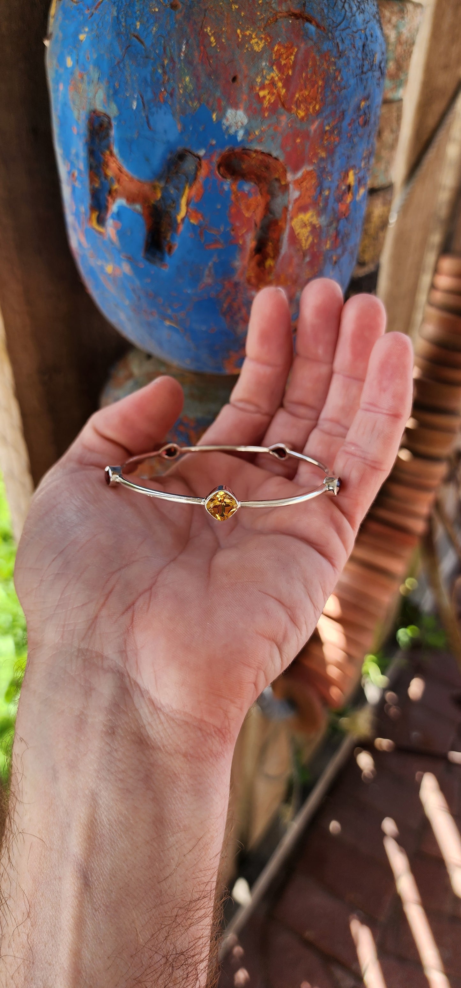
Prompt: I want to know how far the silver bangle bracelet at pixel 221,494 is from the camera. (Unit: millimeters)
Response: 216 mm

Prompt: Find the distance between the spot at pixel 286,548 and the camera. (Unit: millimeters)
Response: 203 mm

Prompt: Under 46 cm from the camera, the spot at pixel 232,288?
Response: yes

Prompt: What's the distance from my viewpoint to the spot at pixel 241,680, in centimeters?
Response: 18.7 cm

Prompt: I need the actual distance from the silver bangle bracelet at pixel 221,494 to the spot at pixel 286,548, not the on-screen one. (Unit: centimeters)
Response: 2.6 cm

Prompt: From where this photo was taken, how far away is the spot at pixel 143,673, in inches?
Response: 7.5 in

